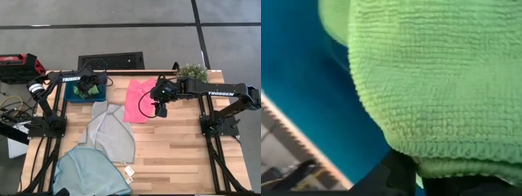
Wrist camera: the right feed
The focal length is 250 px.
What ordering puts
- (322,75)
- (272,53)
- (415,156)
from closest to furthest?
(415,156)
(272,53)
(322,75)

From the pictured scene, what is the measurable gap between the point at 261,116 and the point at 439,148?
319.0cm

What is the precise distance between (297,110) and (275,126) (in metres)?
2.886

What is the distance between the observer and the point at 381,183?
6.1 cm

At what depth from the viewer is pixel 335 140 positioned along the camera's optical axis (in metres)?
0.181

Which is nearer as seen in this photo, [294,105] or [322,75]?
[294,105]

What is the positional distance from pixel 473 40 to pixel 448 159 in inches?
1.67

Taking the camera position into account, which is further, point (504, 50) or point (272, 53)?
point (272, 53)

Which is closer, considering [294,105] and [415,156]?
[415,156]

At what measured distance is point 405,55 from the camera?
91mm

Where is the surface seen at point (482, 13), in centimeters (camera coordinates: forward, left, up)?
(8.6, -3.2, 3.0)

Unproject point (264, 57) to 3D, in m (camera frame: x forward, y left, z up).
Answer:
(0.169, 0.088, 0.028)

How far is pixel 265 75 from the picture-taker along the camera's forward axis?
0.590ft

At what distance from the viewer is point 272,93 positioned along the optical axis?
0.591 ft

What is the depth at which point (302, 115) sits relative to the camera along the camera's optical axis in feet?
0.594

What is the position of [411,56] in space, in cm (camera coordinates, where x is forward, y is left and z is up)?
(9.1, -0.7, 1.5)

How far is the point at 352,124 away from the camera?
193 millimetres

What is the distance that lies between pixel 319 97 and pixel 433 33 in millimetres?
129

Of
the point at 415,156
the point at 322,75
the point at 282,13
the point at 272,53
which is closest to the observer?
the point at 415,156

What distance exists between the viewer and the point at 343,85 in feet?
0.687

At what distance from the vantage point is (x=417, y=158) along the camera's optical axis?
7.9 centimetres

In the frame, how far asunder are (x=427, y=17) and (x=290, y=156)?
3.256 meters
